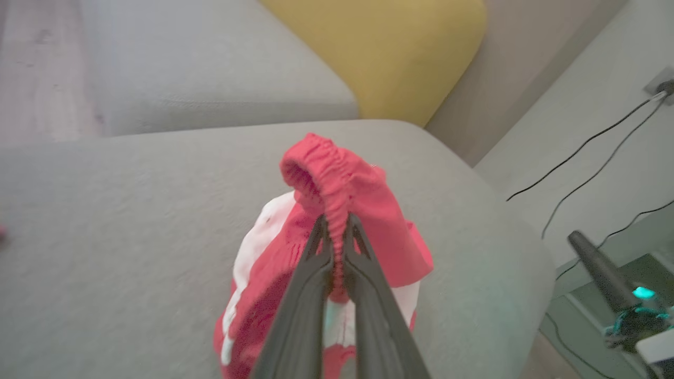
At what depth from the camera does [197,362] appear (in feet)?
0.595

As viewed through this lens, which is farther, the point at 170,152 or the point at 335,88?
the point at 335,88

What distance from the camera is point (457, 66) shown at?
761mm

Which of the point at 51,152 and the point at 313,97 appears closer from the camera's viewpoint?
the point at 51,152

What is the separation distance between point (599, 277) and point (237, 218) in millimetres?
359

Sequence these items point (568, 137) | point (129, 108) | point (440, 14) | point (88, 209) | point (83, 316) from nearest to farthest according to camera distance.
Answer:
1. point (83, 316)
2. point (88, 209)
3. point (129, 108)
4. point (440, 14)
5. point (568, 137)

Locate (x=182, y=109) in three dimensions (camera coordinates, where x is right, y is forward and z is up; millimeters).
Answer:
(-273, 446, 161)

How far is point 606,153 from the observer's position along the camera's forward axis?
0.743 metres

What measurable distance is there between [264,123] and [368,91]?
14.02 inches

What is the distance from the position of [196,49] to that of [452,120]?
2.616 ft

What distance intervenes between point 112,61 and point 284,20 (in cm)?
71.4

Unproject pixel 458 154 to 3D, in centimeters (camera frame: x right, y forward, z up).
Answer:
(43.2, 91.9, 16.8)

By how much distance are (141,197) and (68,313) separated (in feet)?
0.377

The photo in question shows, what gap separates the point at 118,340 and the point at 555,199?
113.7 cm

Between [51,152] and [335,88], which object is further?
[335,88]

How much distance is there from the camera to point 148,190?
257 mm

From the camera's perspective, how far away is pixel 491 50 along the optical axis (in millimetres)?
774

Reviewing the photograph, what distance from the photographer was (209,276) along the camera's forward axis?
0.729 ft

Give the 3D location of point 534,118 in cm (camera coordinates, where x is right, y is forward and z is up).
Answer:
(67.4, 86.5, 28.6)

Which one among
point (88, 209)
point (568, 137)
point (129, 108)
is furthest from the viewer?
point (568, 137)

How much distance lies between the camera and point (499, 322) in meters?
0.345

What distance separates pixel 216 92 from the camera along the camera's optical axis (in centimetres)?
48.4

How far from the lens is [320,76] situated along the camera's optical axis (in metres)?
0.722
